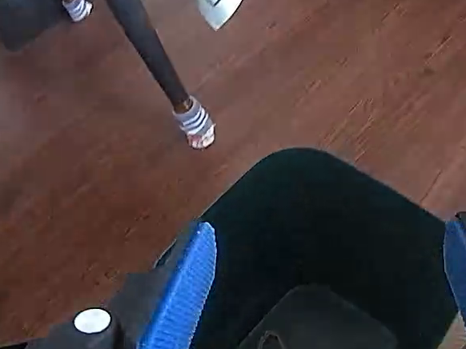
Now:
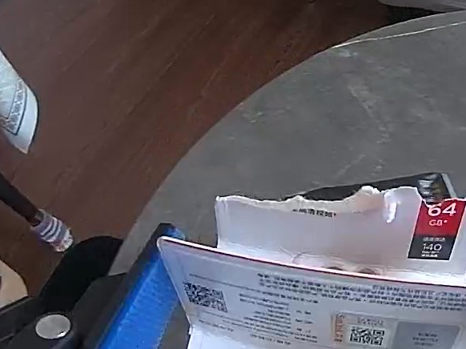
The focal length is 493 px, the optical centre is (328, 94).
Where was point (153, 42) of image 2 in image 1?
out of view
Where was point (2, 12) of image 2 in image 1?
out of view
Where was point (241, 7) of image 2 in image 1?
out of view
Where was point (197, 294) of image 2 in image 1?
moved
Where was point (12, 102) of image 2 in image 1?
out of view
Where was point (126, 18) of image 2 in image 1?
out of view
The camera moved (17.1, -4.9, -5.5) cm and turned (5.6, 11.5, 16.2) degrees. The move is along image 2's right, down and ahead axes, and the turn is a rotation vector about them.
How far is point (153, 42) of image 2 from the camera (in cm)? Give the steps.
In image 1: out of view, so can't triangulate
Estimated depth ≈ 129.2 cm
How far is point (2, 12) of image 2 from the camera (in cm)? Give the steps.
In image 1: out of view, so can't triangulate
Estimated depth ≈ 157.4 cm
